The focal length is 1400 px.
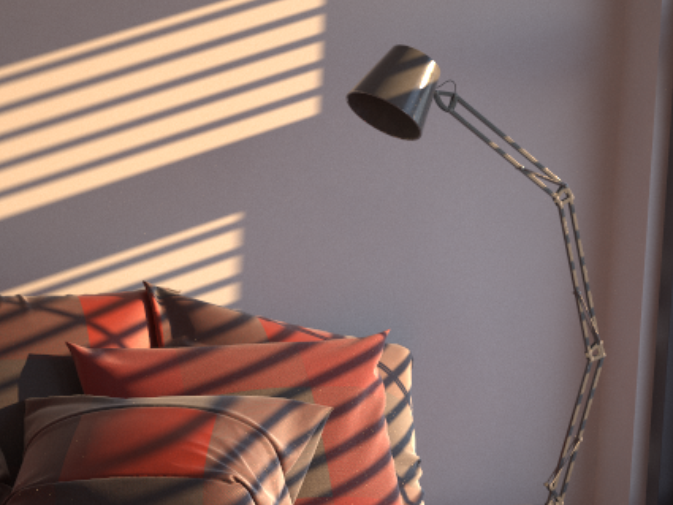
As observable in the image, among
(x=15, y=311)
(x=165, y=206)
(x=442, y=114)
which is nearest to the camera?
(x=15, y=311)

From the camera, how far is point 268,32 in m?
3.68

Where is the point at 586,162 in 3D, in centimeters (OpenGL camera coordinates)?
(70, 25, -398)

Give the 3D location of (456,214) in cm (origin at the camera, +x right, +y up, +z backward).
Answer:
(33, 10, -386)

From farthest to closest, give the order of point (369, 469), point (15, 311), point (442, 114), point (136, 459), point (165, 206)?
1. point (442, 114)
2. point (165, 206)
3. point (15, 311)
4. point (369, 469)
5. point (136, 459)

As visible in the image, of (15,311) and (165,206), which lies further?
(165,206)

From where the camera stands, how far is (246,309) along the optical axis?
3.68 meters

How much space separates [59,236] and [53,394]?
572 millimetres

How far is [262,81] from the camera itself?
145 inches

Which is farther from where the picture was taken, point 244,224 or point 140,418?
point 244,224

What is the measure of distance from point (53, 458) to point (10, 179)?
1.04 metres

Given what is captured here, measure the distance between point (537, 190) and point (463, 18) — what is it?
0.52 meters

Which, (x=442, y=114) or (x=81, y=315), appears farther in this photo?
(x=442, y=114)

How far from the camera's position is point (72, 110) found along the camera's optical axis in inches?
139

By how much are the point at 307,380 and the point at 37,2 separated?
1205mm

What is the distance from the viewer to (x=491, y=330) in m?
3.90

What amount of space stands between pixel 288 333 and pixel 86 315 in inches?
19.7

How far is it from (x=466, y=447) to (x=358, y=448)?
94cm

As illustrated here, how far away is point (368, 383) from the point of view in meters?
3.14

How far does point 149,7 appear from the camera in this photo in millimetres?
3585

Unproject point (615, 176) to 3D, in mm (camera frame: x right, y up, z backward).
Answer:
(781, 211, -4009)

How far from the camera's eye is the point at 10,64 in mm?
3478

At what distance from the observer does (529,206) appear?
155 inches
